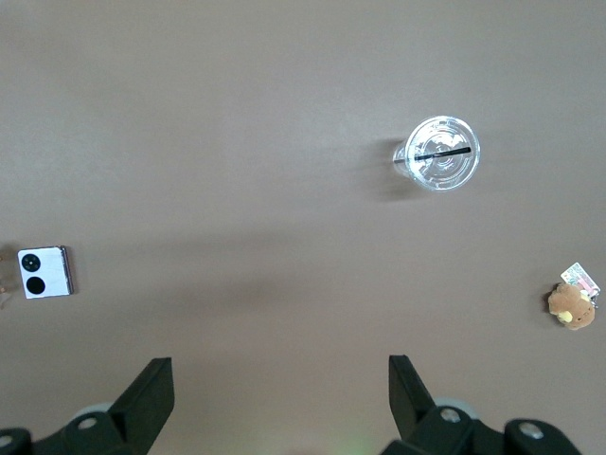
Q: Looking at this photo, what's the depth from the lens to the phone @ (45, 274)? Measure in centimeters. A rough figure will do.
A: about 61 centimeters
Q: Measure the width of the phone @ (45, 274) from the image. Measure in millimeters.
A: about 79 millimeters
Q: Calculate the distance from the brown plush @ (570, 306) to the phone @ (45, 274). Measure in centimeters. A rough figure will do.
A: about 89 centimeters
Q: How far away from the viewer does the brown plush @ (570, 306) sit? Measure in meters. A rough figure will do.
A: about 0.62 meters
